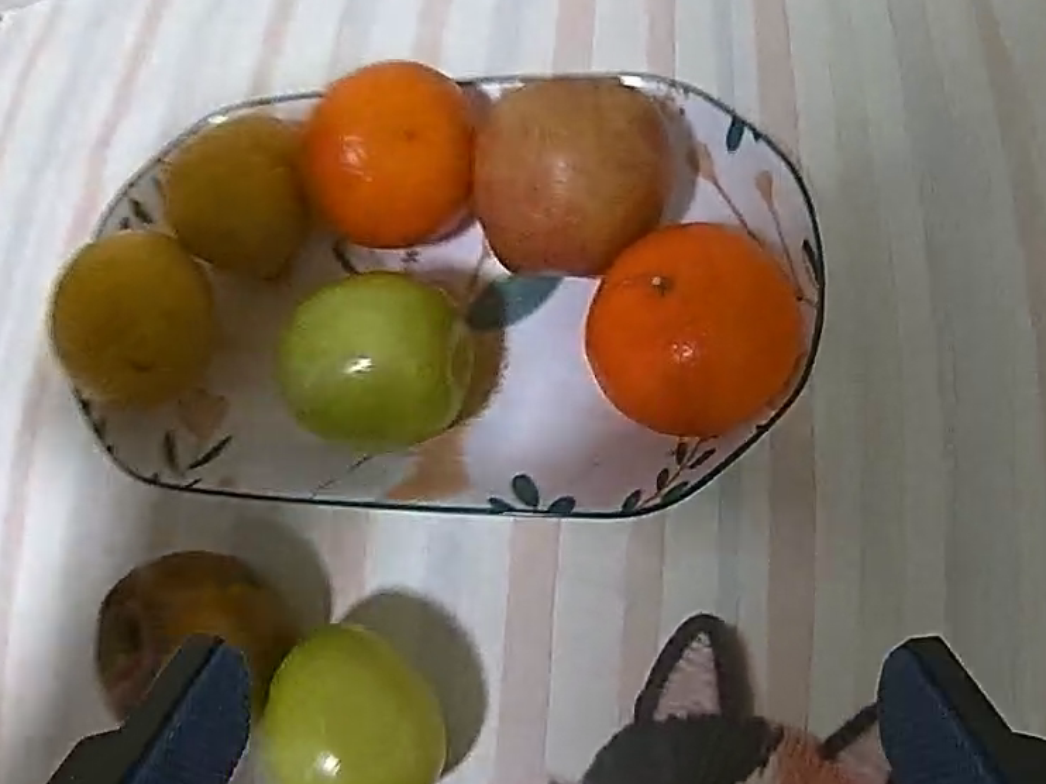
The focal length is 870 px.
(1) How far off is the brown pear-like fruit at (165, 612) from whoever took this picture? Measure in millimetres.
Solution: 234
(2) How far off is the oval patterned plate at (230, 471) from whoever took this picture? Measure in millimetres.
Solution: 282
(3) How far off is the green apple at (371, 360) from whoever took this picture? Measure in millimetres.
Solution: 248
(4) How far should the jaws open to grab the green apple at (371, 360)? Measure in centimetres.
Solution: 6
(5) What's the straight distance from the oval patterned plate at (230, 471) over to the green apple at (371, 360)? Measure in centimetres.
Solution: 8
